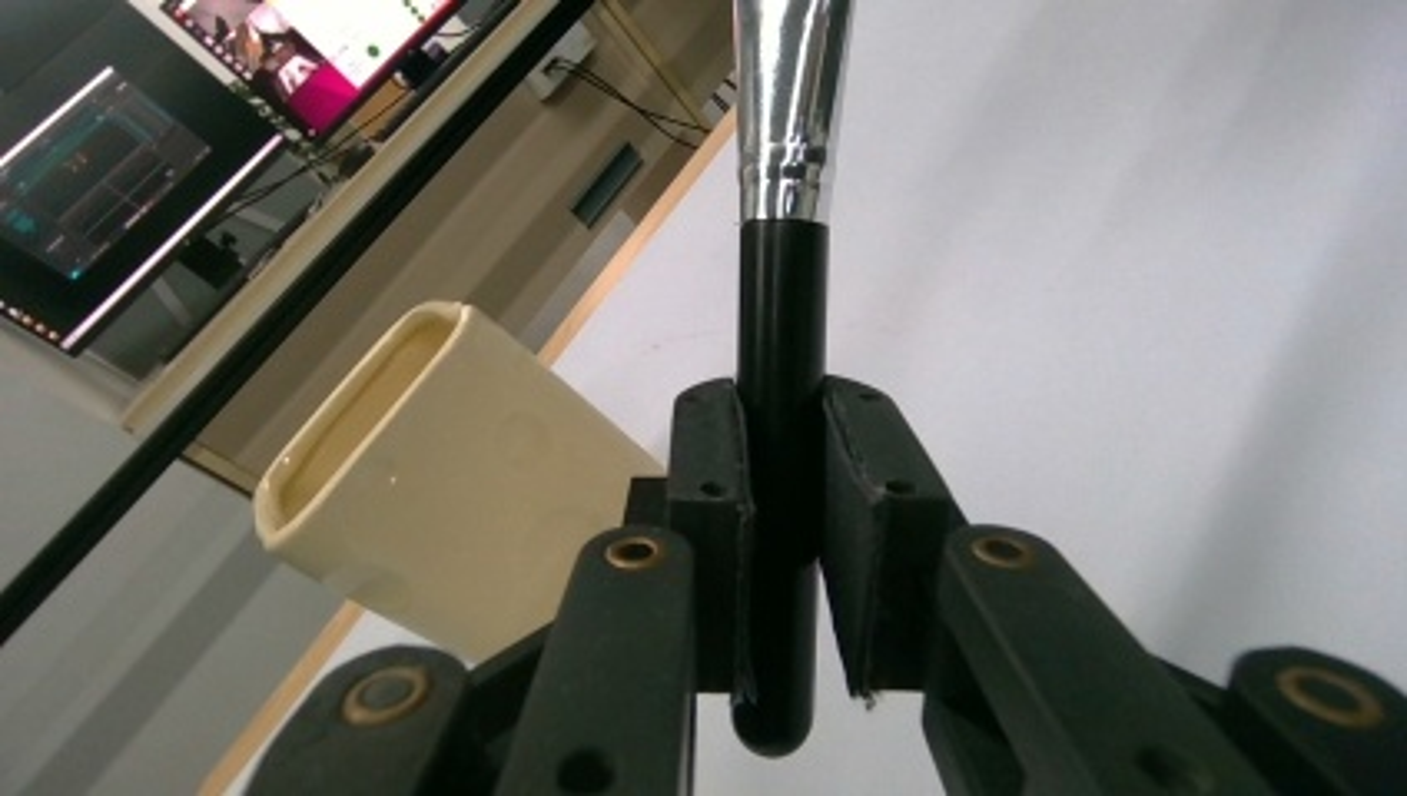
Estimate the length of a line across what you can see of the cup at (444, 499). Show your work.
Physical span: about 7.7 cm
Opposite edges: (363, 601), (545, 373)
Apparent span = sqrt((545 - 363)^2 + (601 - 373)^2) = 292 px
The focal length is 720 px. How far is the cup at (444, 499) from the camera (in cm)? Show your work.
Depth = focal length * physical span / apparent span = 720 * 7.7 / 292 = 19.0 cm
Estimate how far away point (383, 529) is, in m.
0.18
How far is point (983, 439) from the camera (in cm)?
19.9
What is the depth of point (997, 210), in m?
0.26
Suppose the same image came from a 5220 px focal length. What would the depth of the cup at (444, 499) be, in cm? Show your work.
Depth = focal length * physical span / apparent span = 5220 * 7.7 / 292 = 137.7 cm
